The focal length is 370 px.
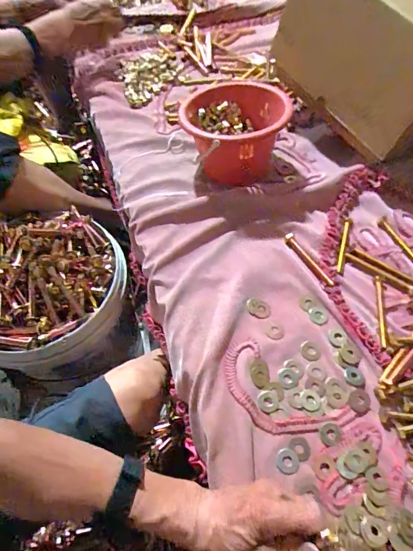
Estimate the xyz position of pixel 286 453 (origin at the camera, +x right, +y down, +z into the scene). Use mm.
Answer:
(92, 204, 425)

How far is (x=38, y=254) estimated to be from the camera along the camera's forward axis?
63.5 centimetres

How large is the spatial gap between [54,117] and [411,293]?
4.783 feet

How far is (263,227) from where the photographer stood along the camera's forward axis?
595 millimetres

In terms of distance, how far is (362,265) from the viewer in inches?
21.80

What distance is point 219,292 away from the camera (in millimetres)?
531

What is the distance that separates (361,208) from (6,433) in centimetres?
57.7

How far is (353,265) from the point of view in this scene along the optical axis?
21.80 inches

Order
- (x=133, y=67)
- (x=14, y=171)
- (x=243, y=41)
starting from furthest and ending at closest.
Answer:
(x=243, y=41)
(x=133, y=67)
(x=14, y=171)

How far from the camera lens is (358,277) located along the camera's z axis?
0.540m

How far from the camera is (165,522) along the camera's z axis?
1.139 feet

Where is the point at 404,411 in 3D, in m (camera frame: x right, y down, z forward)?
(0.234, 0.161, 0.438)

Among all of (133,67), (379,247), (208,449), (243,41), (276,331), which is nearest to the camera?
(208,449)

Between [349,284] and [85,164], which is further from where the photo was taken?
[85,164]

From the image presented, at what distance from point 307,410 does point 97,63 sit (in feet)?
2.775

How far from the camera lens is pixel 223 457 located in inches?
16.81

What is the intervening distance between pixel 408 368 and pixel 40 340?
21.47 inches

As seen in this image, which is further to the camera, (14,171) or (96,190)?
(96,190)

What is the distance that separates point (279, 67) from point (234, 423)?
2.402 feet

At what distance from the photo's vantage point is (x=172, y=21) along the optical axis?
946 mm

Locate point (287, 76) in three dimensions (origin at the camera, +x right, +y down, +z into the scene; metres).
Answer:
(0.175, -0.430, 0.803)

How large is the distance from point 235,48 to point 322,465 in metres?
0.917

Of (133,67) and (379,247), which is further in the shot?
(133,67)
